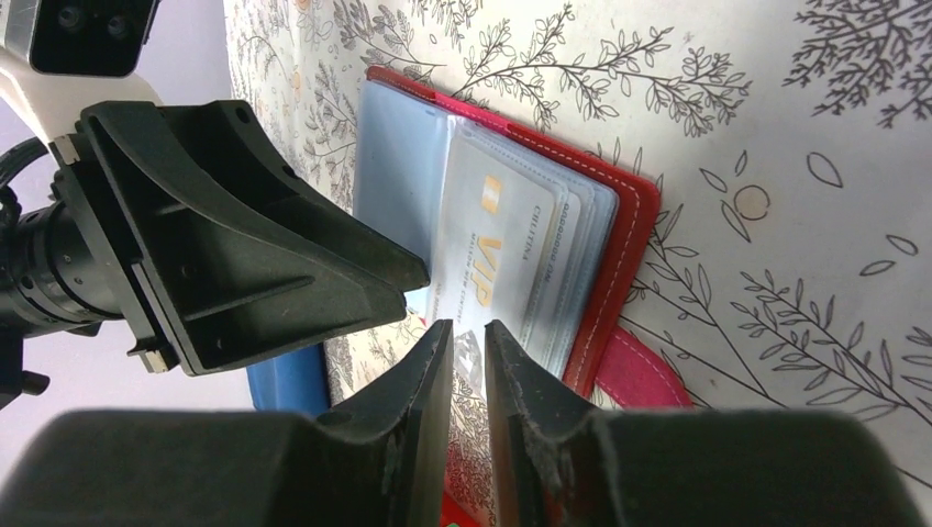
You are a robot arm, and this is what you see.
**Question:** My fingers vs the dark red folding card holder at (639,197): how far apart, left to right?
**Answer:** right 4.3 cm

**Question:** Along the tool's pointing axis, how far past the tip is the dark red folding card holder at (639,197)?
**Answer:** 0.9 cm

